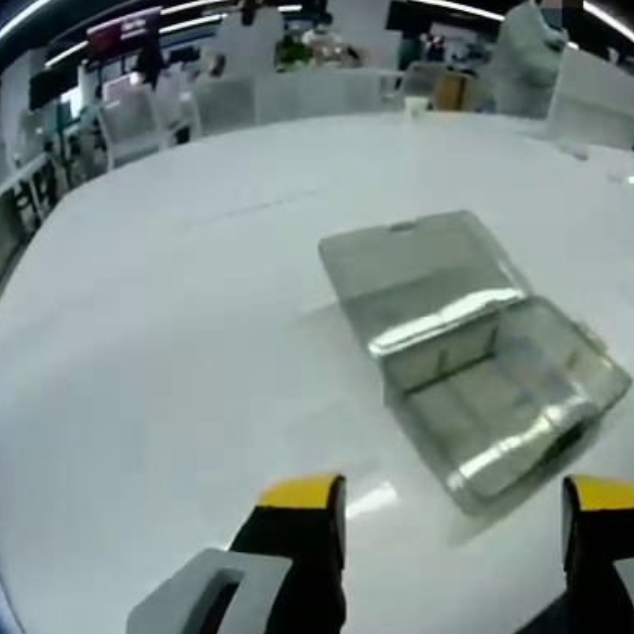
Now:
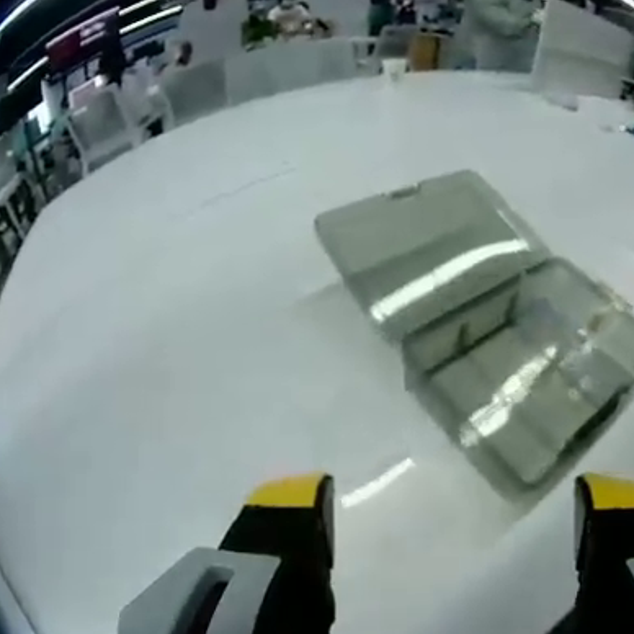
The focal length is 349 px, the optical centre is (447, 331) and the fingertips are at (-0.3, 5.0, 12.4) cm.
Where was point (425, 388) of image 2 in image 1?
[402, 406]
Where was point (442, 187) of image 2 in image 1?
[439, 224]
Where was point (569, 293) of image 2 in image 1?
[550, 332]
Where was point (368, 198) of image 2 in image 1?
[370, 228]
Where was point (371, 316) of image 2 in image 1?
[361, 337]
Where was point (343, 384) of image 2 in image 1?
[329, 396]
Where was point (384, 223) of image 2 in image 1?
[383, 252]
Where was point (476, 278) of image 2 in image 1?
[461, 311]
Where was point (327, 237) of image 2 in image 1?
[329, 261]
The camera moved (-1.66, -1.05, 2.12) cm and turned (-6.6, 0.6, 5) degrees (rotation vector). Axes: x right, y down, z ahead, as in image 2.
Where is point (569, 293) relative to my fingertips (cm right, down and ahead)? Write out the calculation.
Match in image 1: (550, 332)
Lens distortion: too large to triangulate
Depth by eye ≈ 28.5 cm
Right of the camera ≈ 10.5 cm
Down from the camera ≈ -3.2 cm
Offset = (right, down, depth) − fingertips = (10.5, -3.2, 28.5) − (-0.3, 5.0, 12.4) = (10.8, -8.2, 16.1) cm
Between the fingers? no
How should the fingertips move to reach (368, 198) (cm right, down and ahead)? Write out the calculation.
Match in image 1: (370, 228)
Lens distortion: too large to triangulate
Depth by eye ≈ 26.0 cm
Right of the camera ≈ -6.3 cm
Down from the camera ≈ -10.6 cm
Offset = (right, down, depth) − fingertips = (-6.3, -10.6, 26.0) − (-0.3, 5.0, 12.4) = (-6.0, -15.6, 13.6) cm
Between the fingers? no
